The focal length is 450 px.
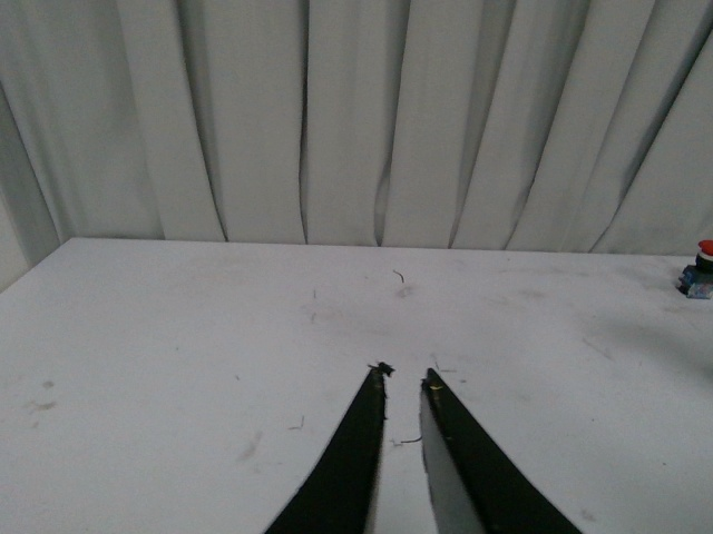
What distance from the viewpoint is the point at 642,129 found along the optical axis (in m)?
0.575

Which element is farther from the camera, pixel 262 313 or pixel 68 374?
pixel 262 313

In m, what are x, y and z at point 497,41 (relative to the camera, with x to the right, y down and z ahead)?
(0.165, -0.273, 0.519)

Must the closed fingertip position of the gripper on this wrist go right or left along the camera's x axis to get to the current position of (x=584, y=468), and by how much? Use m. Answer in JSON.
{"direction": "right", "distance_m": 0.184}

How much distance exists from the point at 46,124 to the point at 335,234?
41.2 centimetres

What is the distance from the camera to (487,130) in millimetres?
571

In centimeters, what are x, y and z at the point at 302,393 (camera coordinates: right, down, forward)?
(-5.4, 11.8, 43.6)

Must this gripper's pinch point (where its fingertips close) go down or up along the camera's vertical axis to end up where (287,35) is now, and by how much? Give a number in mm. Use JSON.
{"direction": "up", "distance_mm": 298}

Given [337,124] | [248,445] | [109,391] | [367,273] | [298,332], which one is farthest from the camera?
[367,273]

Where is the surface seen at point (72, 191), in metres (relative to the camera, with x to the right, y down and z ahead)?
(-0.412, -0.119, 0.639)

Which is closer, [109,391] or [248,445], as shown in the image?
[248,445]

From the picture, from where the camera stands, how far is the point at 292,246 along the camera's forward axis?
0.691 metres

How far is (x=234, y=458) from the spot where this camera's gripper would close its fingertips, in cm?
31.9

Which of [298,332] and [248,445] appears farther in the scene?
[298,332]

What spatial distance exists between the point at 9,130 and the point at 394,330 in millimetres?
556

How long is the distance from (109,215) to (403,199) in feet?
1.452

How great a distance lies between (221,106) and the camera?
1.837 ft

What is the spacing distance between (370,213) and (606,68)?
343mm

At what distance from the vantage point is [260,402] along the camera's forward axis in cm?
42.4

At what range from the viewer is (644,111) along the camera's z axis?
56.1 centimetres

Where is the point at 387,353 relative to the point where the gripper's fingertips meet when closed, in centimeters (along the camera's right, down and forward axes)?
(2.4, 6.7, 39.2)

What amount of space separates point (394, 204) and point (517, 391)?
12.27 inches

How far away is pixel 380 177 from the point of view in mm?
622

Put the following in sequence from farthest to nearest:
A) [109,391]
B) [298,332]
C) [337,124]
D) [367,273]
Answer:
[367,273] → [337,124] → [298,332] → [109,391]

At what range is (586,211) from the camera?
651 millimetres

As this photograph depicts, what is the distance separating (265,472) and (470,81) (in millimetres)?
481

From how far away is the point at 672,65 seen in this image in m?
0.530
